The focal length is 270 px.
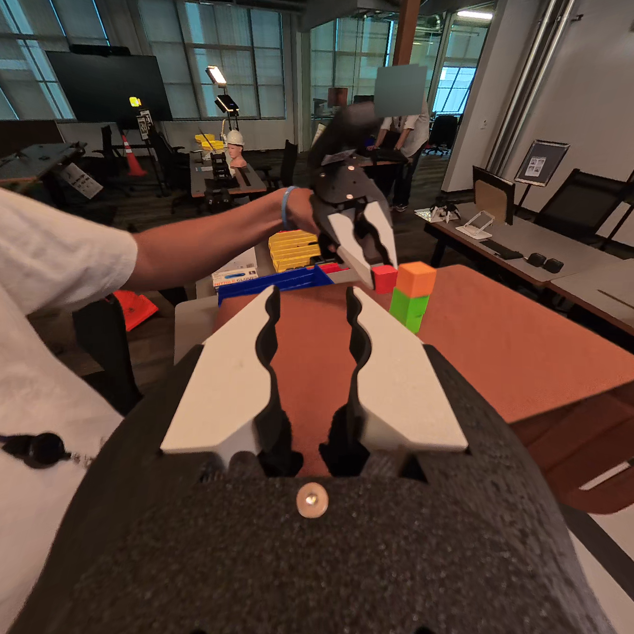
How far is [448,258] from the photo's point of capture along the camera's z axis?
3185mm

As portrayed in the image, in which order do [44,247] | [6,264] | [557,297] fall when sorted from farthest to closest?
[557,297]
[44,247]
[6,264]

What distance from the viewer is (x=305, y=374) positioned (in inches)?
9.15

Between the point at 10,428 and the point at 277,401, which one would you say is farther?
the point at 10,428

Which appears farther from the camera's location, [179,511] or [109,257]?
[109,257]

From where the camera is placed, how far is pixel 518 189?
430.4 cm

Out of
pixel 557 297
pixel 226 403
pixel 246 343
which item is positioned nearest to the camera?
pixel 226 403

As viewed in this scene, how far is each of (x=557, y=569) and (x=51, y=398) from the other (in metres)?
0.434

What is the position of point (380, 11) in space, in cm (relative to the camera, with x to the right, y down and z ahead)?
(102.8, -496.6, 432.3)

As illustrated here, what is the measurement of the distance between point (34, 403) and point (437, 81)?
654.9cm

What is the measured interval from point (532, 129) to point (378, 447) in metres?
5.817

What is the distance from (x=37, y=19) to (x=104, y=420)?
8.491m

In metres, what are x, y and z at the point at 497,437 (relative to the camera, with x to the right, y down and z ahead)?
(0.044, 0.029, 0.064)

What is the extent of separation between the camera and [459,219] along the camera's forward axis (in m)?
2.228

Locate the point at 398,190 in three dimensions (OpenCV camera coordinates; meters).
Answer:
(1.178, -1.837, 3.849)

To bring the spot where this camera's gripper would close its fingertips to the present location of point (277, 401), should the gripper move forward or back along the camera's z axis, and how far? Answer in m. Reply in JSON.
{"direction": "back", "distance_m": 0.076}

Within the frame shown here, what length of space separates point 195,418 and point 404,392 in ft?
0.186

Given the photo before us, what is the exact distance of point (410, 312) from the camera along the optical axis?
10.54 inches

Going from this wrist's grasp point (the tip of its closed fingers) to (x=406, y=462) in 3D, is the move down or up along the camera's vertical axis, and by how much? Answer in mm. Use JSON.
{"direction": "down", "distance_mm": 50}

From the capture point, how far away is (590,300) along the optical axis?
4.444ft

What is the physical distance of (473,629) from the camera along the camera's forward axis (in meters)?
0.036

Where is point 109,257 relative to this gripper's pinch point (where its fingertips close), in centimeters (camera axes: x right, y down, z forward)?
(-28.2, -6.7, 21.0)

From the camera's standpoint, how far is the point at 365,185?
1.090ft

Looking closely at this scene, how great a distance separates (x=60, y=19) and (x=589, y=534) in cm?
885.9

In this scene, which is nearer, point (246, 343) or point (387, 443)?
point (387, 443)

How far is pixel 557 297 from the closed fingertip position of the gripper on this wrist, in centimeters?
301.2

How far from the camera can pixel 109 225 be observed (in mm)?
3726
